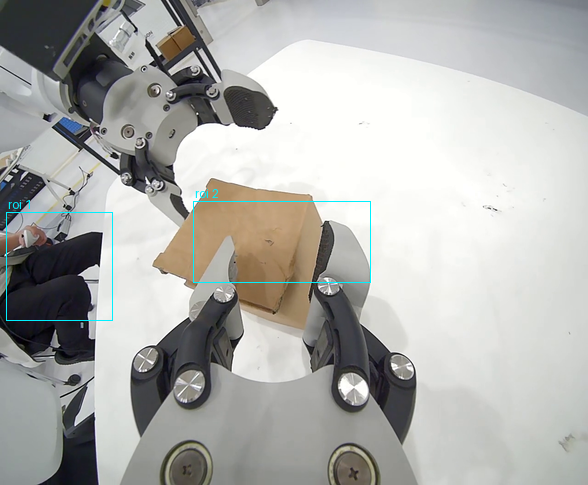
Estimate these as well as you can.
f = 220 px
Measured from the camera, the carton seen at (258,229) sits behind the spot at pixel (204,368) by 7.6 centimeters.
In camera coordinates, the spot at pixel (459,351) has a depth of 13.9 centimeters.
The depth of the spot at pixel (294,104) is 36.6 centimeters.
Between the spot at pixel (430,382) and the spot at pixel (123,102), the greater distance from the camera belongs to the spot at pixel (123,102).
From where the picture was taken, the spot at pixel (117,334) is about 27.8 centimeters away.
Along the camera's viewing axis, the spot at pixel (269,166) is 31.4 centimeters out.
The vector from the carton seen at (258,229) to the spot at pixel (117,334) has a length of 26.6 centimeters.
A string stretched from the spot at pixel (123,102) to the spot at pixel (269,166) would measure 18.0 centimeters.
